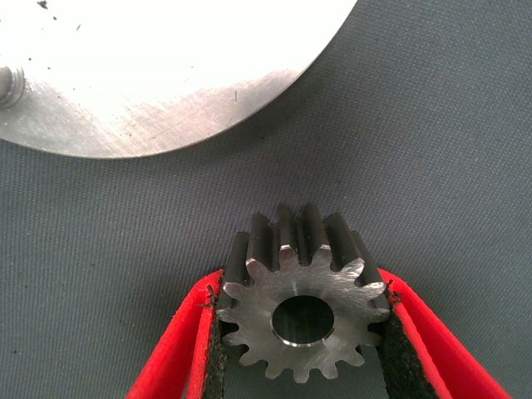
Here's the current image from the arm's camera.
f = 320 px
**In the real world, how wide is the small silvery-grey metal spur gear? Use centimeters.**
Something like 3.9 centimetres.

